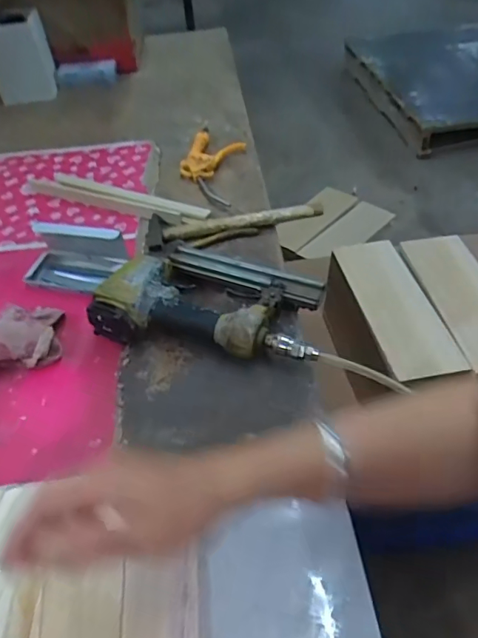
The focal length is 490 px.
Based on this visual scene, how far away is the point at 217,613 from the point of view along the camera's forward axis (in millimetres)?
358

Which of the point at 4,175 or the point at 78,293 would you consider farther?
the point at 4,175

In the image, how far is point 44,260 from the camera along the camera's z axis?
2.157 feet

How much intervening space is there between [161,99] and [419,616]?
1.196m

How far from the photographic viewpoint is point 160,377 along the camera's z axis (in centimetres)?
53.1

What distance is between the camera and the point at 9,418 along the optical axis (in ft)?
1.676

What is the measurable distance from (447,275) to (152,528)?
0.648 metres

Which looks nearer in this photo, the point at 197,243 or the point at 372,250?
the point at 197,243

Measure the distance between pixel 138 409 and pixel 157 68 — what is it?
916mm

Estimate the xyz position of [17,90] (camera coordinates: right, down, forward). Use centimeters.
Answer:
(-45.8, -47.2, 100.5)

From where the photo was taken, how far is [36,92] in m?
1.005

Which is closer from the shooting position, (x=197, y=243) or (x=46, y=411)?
(x=46, y=411)

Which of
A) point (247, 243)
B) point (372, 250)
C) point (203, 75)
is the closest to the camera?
point (247, 243)

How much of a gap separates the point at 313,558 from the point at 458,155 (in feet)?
6.885

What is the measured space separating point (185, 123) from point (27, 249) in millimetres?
433

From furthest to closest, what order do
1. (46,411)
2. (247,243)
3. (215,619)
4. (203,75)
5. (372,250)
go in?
(203,75) > (372,250) > (247,243) > (46,411) > (215,619)

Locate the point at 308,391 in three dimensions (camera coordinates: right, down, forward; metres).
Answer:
(0.072, 0.075, 0.501)

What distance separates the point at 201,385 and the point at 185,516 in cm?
22.1

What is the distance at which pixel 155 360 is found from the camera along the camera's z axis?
1.818ft

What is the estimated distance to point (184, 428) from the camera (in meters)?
0.489

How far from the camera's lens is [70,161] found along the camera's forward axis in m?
0.848

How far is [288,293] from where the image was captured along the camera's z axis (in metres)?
0.568

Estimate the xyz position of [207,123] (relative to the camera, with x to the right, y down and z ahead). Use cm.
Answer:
(-6.0, -37.6, 93.5)
